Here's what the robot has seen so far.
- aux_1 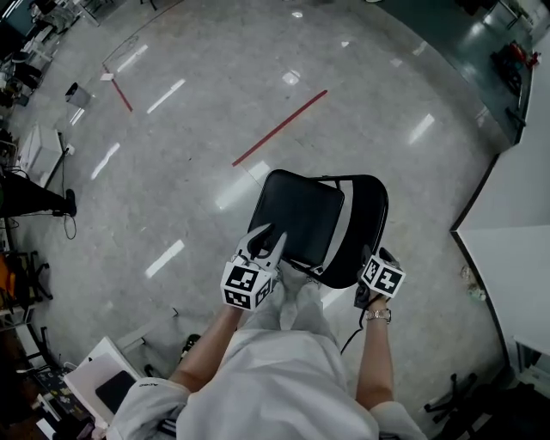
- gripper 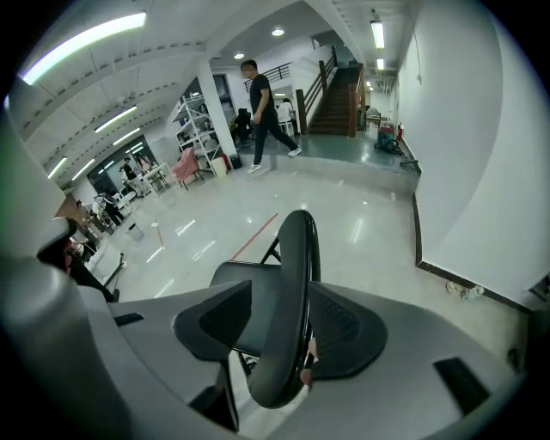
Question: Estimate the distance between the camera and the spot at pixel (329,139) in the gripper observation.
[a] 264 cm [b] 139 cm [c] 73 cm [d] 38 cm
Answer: a

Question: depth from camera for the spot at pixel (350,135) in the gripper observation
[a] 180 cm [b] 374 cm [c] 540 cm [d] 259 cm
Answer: d

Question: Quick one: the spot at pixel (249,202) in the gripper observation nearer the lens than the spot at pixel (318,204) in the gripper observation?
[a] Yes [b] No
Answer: b

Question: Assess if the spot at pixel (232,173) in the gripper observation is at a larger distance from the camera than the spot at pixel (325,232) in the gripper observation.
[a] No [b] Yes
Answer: b

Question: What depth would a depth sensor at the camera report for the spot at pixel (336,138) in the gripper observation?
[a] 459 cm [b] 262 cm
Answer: b

